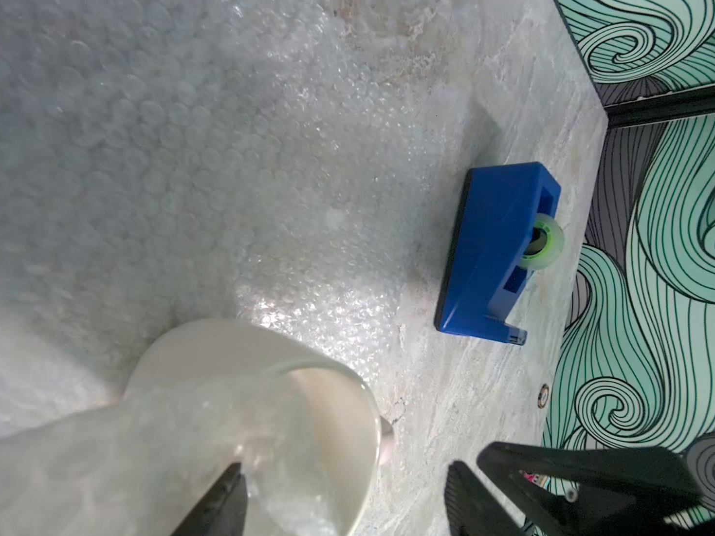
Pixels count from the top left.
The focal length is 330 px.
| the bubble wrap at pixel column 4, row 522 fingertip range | 15.3 centimetres |
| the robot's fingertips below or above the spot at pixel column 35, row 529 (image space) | above |
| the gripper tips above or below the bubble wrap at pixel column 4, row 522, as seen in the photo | above |
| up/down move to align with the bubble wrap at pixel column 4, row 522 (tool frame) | down 5.5 centimetres |
